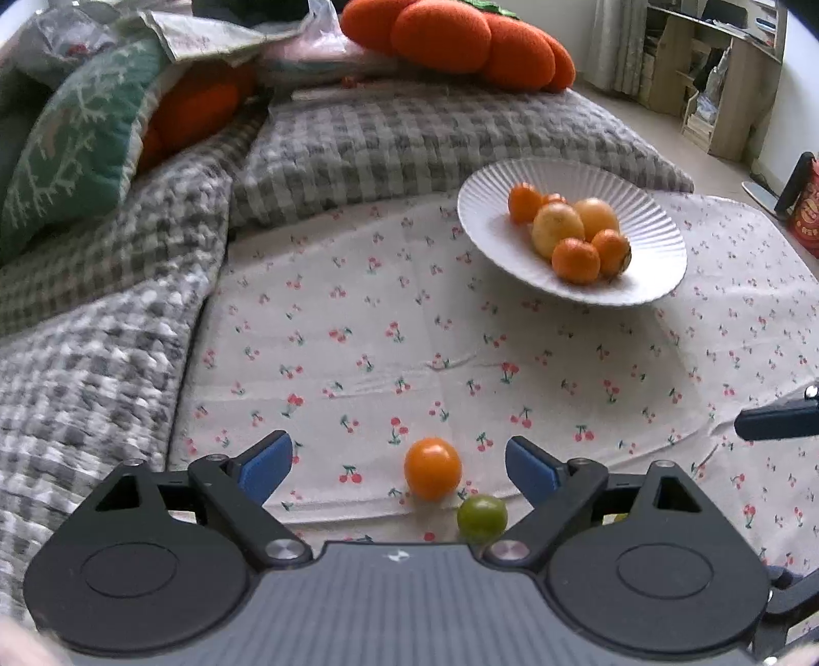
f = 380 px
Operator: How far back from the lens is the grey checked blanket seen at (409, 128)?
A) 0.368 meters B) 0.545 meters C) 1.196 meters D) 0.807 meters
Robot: A) 0.368 meters
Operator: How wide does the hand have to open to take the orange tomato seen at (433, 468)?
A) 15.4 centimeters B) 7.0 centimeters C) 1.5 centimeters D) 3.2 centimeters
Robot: D) 3.2 centimeters
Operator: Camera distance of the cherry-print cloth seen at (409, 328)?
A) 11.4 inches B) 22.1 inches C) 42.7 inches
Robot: A) 11.4 inches
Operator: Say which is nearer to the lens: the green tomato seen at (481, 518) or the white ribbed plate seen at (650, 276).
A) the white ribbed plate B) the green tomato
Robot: B) the green tomato
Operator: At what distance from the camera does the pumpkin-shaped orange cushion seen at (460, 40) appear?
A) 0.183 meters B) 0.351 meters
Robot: B) 0.351 meters
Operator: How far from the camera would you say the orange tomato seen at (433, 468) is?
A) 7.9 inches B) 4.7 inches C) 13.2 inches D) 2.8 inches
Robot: A) 7.9 inches
